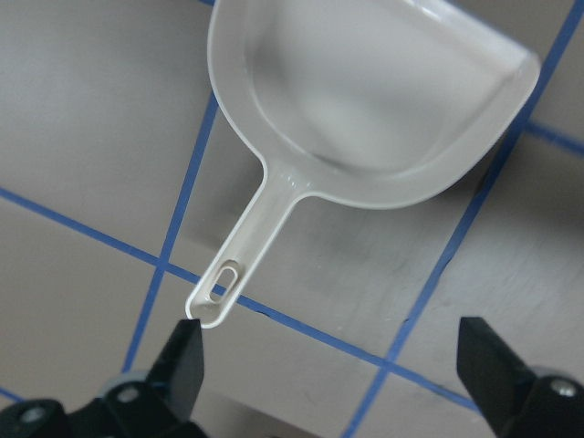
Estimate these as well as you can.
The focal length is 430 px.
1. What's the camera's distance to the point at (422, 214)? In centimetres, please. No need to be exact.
Maybe 36 centimetres.
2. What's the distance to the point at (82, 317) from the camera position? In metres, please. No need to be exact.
The depth is 0.44 metres.
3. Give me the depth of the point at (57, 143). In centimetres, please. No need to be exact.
I'd estimate 39 centimetres.
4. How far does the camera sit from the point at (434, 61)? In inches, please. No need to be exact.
Roughly 13 inches from the viewpoint.
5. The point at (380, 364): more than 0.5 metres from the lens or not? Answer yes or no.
no
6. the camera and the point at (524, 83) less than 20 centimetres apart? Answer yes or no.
no
